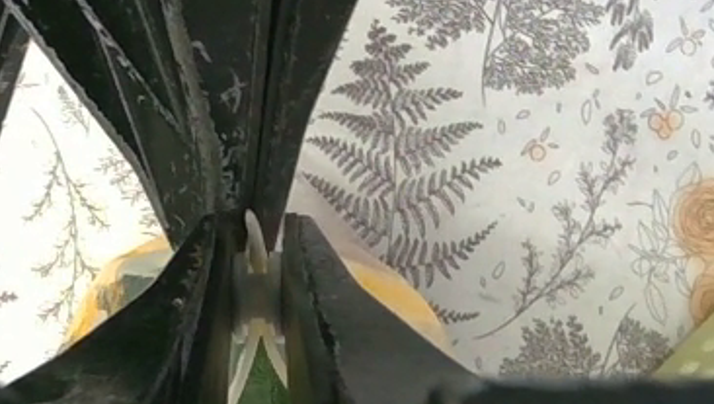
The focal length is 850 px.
Prompt: I wonder if the point at (662,266) is further away from the camera than the point at (28,139). Answer yes or no.
Response: Yes

Prompt: Depth reading at the point at (582,258)? Measure in inches.
Response: 16.5 inches

Prompt: What's the z-distance of the point at (631,73) from the camera? Measure in inches.
Response: 16.7 inches

Prompt: distance camera the point at (681,274)
Measure in inches.
Response: 17.0 inches

Prompt: Based on this photo, what's the distance between the point at (582,258) and the point at (568,110)? Measure in inches.
Response: 2.8 inches

Prompt: How far from the camera would you say the point at (568,110) is? Measure in inches.
Response: 16.4 inches

